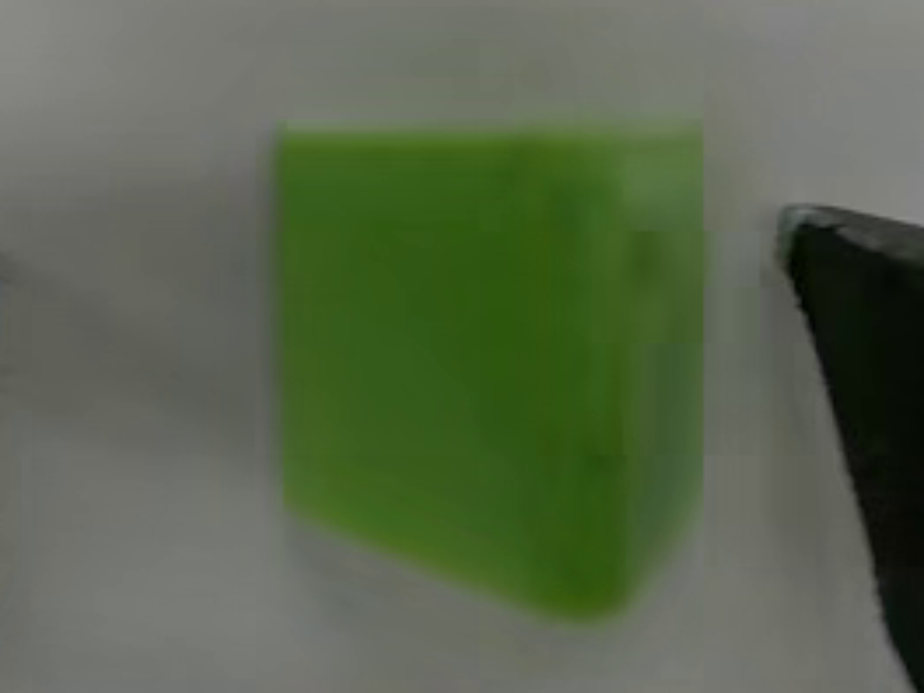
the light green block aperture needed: 2.9 centimeters
